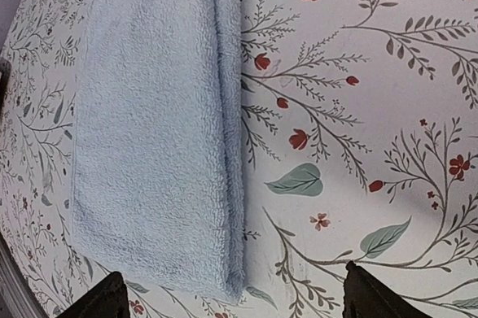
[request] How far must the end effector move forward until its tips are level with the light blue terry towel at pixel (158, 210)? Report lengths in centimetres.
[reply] 8.7 centimetres.
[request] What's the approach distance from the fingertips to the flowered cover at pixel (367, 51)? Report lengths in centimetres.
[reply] 9.1 centimetres.
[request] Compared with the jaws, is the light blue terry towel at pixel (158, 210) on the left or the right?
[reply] Left.
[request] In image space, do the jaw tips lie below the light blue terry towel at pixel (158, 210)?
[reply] Yes.
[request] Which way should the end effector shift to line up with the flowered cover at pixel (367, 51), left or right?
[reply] Right.
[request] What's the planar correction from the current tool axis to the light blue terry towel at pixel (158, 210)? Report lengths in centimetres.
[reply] 5.3 centimetres left / 3.3 centimetres down.
